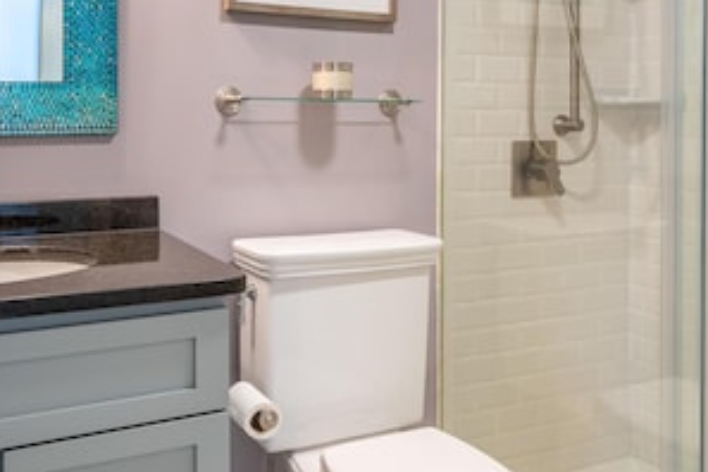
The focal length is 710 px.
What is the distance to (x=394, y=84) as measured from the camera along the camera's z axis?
1.88 m

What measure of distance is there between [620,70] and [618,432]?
3.04 feet

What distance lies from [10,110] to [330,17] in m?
0.79

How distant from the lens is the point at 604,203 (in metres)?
1.98

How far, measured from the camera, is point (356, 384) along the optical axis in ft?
5.37

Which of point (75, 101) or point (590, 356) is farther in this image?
point (590, 356)

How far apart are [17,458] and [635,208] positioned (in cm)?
152

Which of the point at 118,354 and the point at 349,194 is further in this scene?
the point at 349,194

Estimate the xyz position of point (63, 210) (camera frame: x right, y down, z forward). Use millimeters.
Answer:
(-633, -56, 1495)

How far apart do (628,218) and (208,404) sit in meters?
1.24

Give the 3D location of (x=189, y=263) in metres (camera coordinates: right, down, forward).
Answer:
(-0.29, 0.05, 1.23)

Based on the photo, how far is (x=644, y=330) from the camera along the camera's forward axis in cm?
181

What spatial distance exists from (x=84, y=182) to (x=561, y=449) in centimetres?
145

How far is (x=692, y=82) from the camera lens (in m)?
1.51

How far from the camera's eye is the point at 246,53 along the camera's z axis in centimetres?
168

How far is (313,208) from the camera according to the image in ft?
5.93

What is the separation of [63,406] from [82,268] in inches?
11.3

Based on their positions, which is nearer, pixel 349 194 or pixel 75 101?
pixel 75 101

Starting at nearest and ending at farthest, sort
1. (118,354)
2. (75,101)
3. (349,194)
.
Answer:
(118,354) < (75,101) < (349,194)

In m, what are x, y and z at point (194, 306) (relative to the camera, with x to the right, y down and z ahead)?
(-0.26, 0.11, 1.13)

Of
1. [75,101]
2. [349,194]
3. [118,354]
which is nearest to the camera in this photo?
[118,354]

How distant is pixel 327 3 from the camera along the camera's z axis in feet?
5.72

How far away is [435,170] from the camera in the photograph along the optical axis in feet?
6.47
